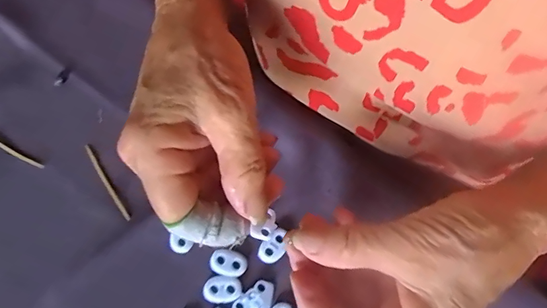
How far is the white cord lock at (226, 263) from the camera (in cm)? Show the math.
Opposite edges: (209, 263), (247, 263)
Physical size ≈ 2.4 cm
Size in pixels = 247 − 209 = 38 px
Focal length ≈ 420 px
Distance from the camera = focal length × physical size ÷ size in pixels = 420 × 2.4 ÷ 38 = 26.5 cm
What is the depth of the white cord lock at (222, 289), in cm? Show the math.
Opposite edges: (202, 289), (241, 289)
Physical size ≈ 2.4 cm
Size in pixels = 241 − 202 = 39 px
Distance from the camera = focal length × physical size ÷ size in pixels = 420 × 2.4 ÷ 39 = 25.8 cm
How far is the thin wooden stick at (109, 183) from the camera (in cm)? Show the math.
Opposite edges: (85, 144), (129, 221)
Physical size ≈ 5.8 cm
Size in pixels = √((129 − 85)² + (221 − 144)²) = 89 px
Distance from the camera = focal length × physical size ÷ size in pixels = 420 × 5.8 ÷ 89 = 27.4 cm
